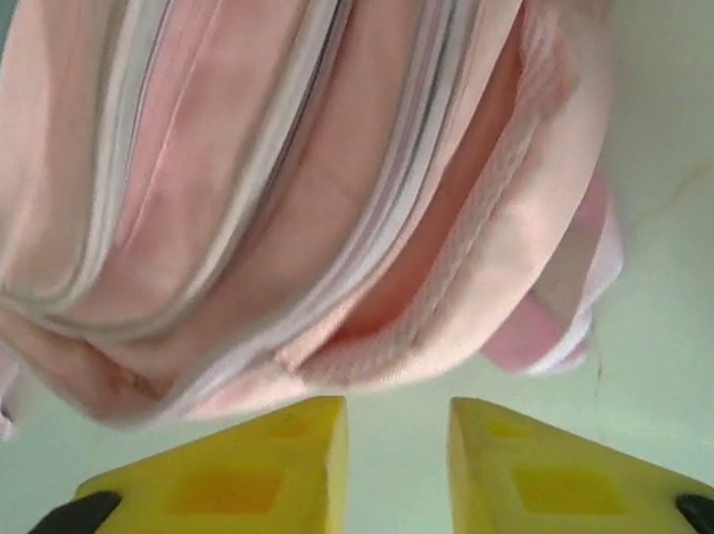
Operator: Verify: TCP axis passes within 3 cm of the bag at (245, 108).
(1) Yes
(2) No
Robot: 2
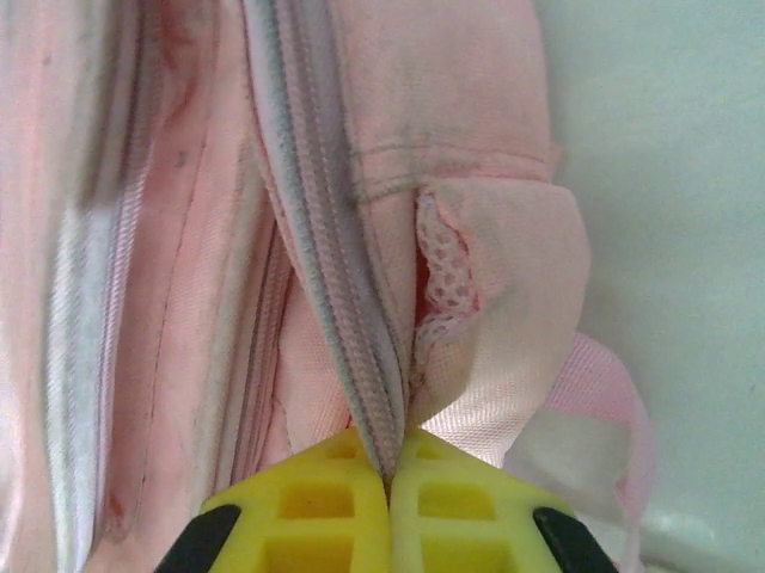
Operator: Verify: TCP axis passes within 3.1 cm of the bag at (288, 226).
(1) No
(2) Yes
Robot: 1
